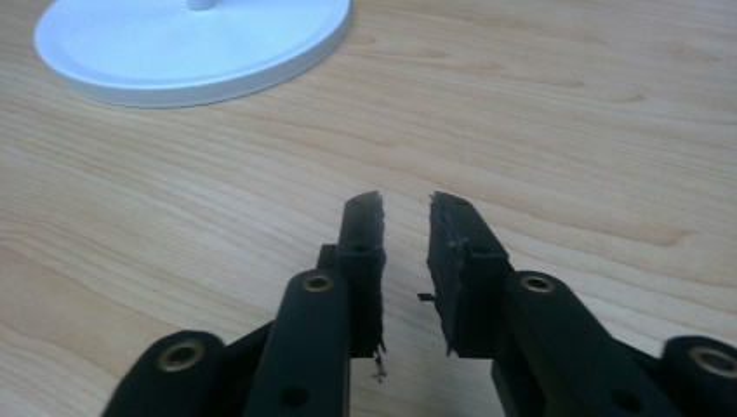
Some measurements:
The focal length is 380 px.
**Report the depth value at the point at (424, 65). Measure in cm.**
That's 23.7 centimetres.

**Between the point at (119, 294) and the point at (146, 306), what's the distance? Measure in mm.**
Best guess: 13 millimetres.

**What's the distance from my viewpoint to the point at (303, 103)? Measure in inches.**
8.4 inches.

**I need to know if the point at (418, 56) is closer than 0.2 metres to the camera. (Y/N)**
N

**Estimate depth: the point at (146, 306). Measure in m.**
Looks like 0.139 metres.

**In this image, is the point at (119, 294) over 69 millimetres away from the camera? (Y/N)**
Y

